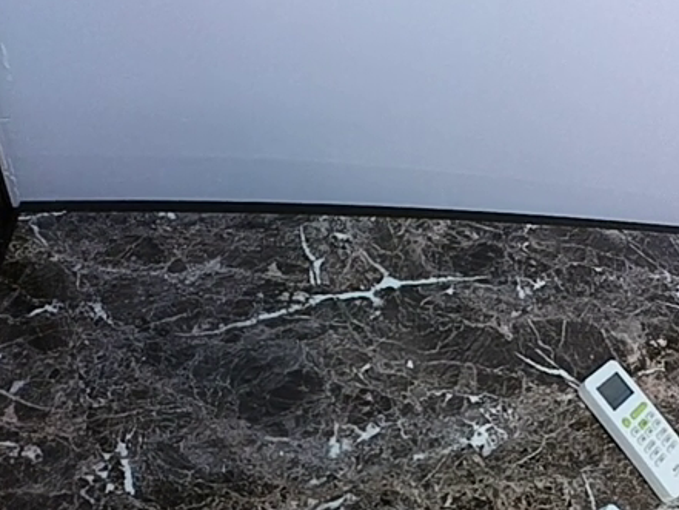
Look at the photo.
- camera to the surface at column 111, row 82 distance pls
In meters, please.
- 0.41 meters
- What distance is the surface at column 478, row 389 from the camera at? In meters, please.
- 0.42 meters
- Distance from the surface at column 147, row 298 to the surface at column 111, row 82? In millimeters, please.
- 187 millimeters
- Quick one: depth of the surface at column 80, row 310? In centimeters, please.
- 40 centimeters
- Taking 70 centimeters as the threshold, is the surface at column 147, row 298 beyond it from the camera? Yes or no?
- no
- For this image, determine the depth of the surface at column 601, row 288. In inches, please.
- 21 inches
